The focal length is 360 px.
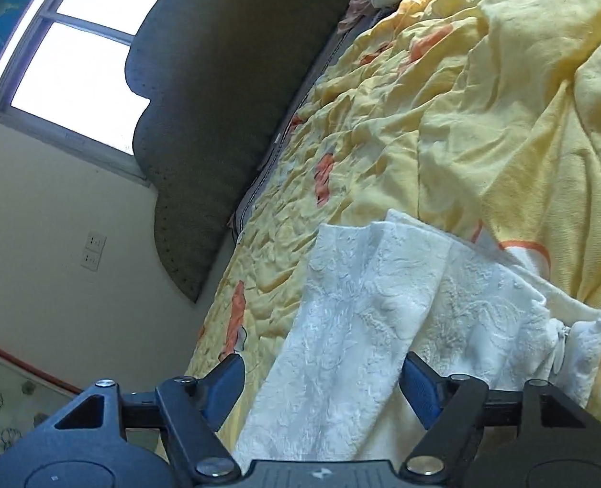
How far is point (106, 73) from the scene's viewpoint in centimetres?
135.8

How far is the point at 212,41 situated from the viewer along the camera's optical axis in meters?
1.331

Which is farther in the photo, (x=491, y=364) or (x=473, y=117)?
(x=473, y=117)

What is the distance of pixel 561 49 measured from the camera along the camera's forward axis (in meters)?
0.110

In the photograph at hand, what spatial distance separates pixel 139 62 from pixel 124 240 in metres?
0.788

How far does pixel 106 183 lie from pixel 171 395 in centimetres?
159.9

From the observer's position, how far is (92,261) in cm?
144.7

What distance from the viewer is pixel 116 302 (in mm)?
1500

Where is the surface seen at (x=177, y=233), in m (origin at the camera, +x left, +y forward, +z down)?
(0.527, 1.470, -0.053)

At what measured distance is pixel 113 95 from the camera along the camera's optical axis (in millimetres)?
1385

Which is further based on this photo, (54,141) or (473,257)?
(54,141)

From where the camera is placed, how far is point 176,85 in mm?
1341

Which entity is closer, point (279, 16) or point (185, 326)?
point (279, 16)

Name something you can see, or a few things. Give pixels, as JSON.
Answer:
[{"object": "pants", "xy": [372, 311]}]

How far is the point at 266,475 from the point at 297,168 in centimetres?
53.0

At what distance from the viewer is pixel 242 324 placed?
46.7cm

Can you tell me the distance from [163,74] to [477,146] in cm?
150.2

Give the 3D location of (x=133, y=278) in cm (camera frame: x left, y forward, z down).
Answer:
(76.2, 150.3, 14.4)
